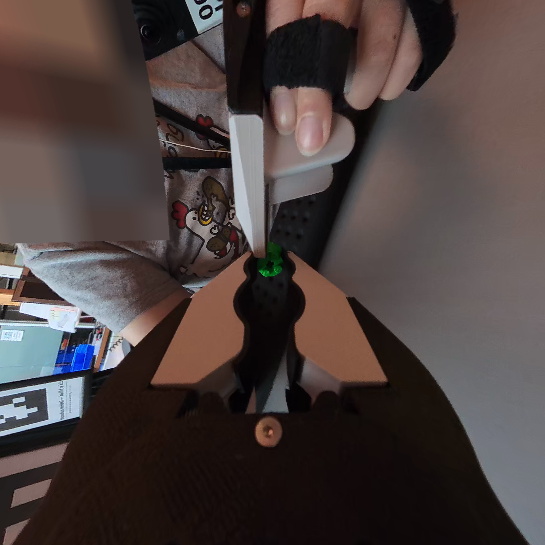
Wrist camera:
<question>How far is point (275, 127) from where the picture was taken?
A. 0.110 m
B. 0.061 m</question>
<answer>A.</answer>
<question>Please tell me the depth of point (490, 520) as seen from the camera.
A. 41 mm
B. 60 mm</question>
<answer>A.</answer>
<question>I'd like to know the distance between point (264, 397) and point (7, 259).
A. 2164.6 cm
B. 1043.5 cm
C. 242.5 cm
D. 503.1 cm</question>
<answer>D.</answer>
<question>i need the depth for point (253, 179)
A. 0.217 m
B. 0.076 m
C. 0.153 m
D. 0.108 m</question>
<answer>D.</answer>
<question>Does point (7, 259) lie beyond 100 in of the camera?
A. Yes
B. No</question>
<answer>A.</answer>
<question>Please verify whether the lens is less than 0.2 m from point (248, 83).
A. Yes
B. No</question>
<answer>A.</answer>
